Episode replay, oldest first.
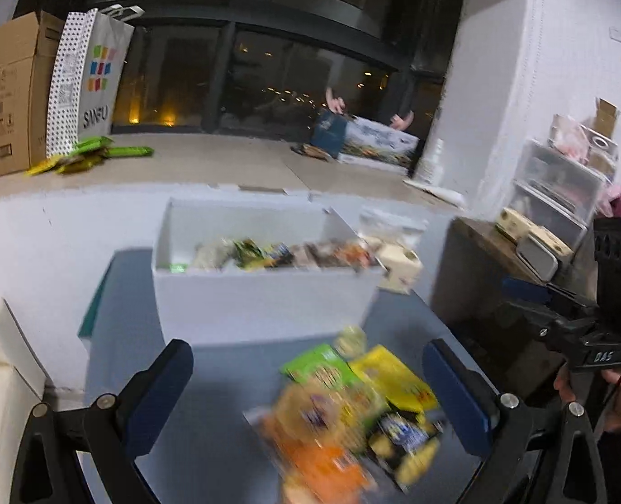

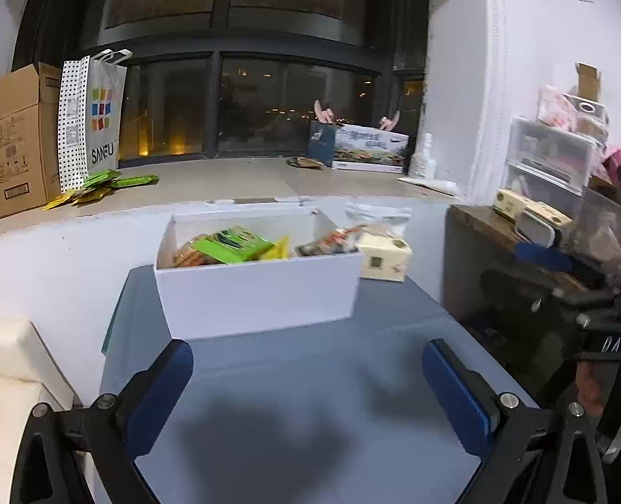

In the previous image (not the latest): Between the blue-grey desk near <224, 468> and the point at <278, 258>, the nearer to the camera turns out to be the blue-grey desk near <224, 468>.
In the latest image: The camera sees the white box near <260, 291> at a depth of 35 centimetres.
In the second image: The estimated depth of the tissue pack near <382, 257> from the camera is 52 centimetres.
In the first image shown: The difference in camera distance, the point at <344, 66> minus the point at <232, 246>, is 44 centimetres.
